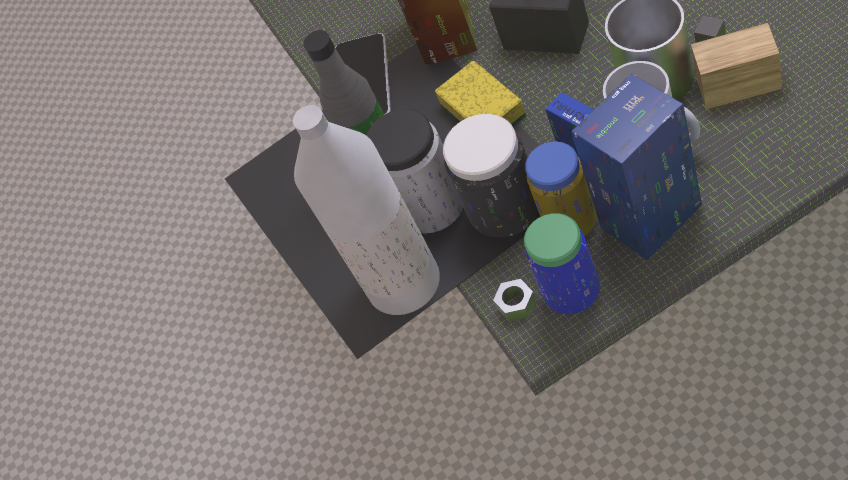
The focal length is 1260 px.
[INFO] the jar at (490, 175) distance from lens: 1.35 m
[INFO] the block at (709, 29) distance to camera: 1.49 m
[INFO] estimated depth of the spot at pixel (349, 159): 1.23 m
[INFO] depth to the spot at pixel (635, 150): 1.23 m
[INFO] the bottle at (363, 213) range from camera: 1.27 m
